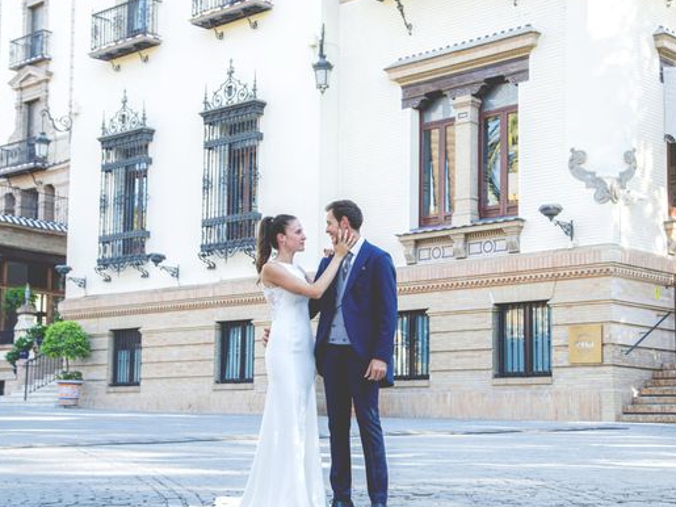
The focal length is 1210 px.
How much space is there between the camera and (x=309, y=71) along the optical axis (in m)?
26.1

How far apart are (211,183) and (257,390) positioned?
502cm

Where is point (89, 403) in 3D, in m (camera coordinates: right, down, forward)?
(-6.19, 3.75, 30.12)

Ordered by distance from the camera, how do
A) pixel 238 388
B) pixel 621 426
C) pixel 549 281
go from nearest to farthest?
1. pixel 621 426
2. pixel 549 281
3. pixel 238 388

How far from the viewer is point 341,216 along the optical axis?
299 inches

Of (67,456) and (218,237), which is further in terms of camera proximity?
(218,237)

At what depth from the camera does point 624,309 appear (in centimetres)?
2108

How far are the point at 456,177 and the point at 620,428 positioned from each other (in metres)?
7.70

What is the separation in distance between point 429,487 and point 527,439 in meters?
5.81

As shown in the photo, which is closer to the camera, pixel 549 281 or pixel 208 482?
pixel 208 482

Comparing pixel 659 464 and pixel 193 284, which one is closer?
pixel 659 464

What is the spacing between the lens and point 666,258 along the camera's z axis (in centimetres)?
2218

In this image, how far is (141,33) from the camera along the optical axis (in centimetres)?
2965

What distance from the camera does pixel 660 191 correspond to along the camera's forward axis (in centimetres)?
2226

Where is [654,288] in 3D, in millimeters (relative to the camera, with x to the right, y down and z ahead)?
(5672, 624, 21795)

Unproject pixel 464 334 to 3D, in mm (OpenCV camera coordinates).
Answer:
(2381, 1526, 22918)

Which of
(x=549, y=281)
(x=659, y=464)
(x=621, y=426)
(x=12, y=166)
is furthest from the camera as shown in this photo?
(x=12, y=166)

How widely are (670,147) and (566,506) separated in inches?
642

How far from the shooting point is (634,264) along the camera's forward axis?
21.3m

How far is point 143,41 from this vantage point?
29.6 m

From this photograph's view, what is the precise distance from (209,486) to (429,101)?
1635 cm

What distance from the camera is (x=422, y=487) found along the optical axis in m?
9.15

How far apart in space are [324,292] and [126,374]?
75.7 ft
